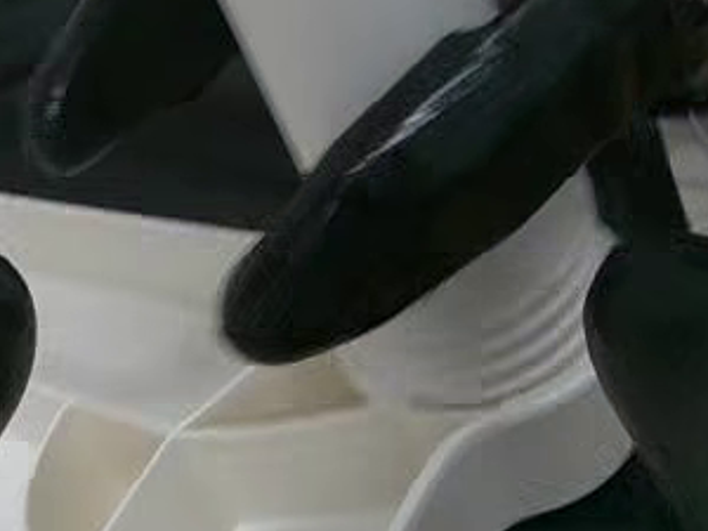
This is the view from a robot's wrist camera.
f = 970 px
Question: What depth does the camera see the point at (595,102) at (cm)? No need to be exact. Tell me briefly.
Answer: Along the camera's viewing axis, the point at (595,102) is 12 centimetres out.

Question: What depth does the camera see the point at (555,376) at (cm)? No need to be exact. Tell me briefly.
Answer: Relative to the camera, the point at (555,376) sits at a depth of 17 centimetres.

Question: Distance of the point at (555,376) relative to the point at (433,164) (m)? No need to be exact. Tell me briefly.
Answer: The distance separating the point at (433,164) and the point at (555,376) is roughly 0.07 metres.

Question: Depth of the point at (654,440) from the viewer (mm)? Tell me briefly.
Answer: In camera coordinates, the point at (654,440) has a depth of 96 millimetres.

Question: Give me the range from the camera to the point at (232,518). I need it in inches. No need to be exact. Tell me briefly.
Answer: Looking through the camera, the point at (232,518) is about 8 inches away.

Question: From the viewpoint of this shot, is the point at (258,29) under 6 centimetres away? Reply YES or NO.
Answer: NO

